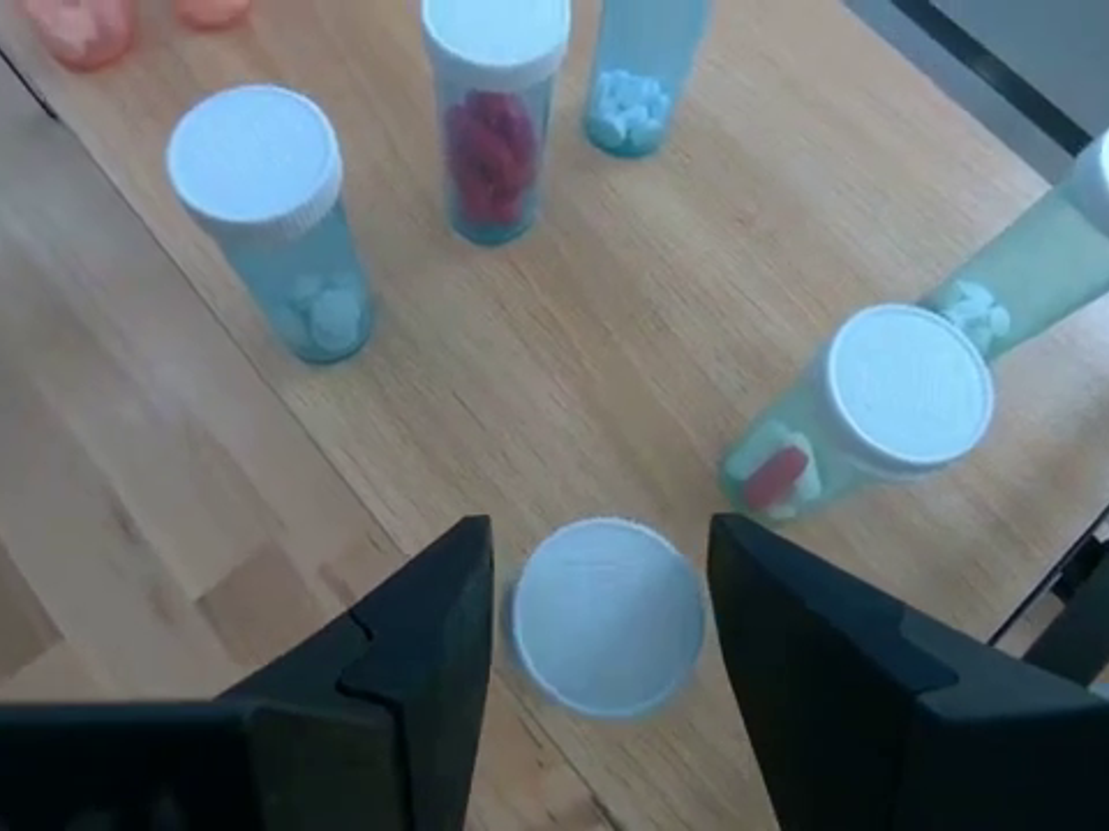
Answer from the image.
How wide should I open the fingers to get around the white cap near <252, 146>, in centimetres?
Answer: ~2.6 cm
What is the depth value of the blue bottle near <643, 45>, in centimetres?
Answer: ~16.7 cm
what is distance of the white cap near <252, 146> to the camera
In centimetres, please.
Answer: ~11.7 cm
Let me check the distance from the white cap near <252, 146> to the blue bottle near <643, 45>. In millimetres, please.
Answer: ~94 mm
